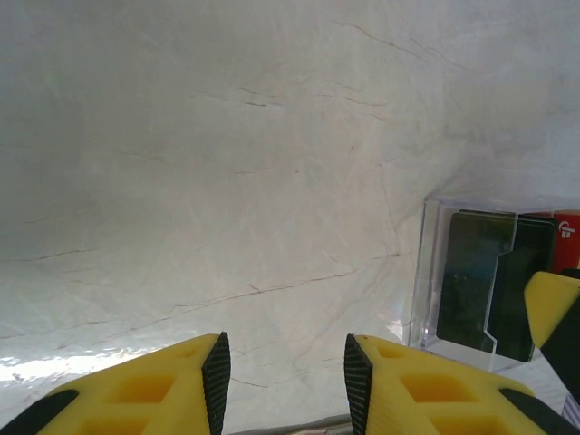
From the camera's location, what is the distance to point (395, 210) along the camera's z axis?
204mm

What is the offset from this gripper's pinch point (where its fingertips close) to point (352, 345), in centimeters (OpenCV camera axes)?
(1.5, -0.5, -0.9)

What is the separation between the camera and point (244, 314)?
0.157 metres

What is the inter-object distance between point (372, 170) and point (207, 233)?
94 millimetres

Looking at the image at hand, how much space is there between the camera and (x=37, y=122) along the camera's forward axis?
102 millimetres

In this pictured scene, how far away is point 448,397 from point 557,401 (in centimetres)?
58.4

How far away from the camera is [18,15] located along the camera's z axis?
0.314ft

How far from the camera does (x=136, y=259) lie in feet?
0.413

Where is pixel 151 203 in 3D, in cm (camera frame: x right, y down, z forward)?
(-4.7, -0.5, 12.5)

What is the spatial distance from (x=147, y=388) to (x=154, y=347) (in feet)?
0.235

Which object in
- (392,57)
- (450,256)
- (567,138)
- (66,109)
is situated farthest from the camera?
(567,138)

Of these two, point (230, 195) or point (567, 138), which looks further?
point (567, 138)

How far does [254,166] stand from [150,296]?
0.064m

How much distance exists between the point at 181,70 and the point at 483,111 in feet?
0.678

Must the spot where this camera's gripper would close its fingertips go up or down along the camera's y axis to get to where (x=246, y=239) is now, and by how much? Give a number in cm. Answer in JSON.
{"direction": "up", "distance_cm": 2.6}

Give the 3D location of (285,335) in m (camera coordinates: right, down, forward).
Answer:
(0.000, 0.057, 0.173)

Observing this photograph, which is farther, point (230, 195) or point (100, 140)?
point (230, 195)

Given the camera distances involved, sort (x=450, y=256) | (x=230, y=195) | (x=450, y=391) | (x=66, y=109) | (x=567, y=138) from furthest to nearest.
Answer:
(x=567, y=138), (x=450, y=256), (x=230, y=195), (x=66, y=109), (x=450, y=391)

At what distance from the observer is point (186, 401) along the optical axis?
2.32 inches

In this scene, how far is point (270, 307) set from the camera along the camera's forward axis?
165 mm

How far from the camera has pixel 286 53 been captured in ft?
0.474

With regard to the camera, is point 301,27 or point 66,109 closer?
point 66,109

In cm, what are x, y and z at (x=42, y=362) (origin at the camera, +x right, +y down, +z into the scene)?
(-7.9, 4.7, 11.5)

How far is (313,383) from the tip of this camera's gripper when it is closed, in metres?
0.113

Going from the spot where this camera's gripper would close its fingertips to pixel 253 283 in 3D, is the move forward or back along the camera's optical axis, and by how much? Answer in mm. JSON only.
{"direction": "forward", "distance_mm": 64}

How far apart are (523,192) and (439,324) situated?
0.487 feet

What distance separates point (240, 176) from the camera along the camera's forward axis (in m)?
0.143
